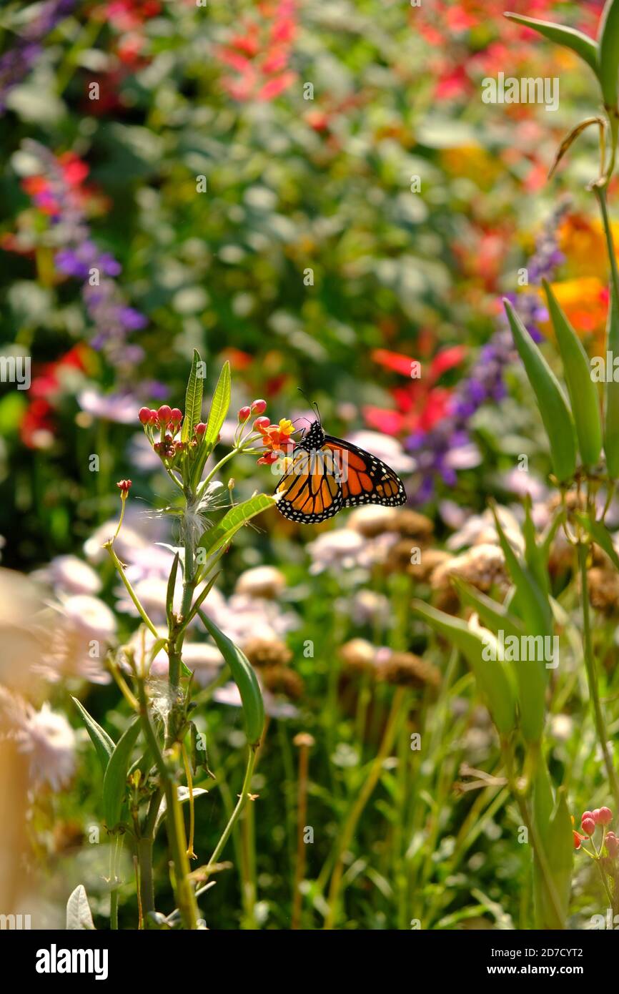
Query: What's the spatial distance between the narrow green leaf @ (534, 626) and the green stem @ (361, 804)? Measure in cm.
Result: 29.7cm.
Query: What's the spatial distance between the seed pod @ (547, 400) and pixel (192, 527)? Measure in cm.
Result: 15.4cm.
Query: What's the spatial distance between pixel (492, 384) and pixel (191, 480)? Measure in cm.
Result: 57.8cm.
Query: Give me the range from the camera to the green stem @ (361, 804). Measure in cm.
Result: 86.3cm.
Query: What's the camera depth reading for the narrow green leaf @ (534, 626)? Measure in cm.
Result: 59.8cm.
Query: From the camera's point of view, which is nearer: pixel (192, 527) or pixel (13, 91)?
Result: Pixel (192, 527).
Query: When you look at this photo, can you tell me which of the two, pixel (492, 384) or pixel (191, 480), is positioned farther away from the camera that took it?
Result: Pixel (492, 384).
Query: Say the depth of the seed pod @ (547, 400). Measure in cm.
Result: 60.8cm.
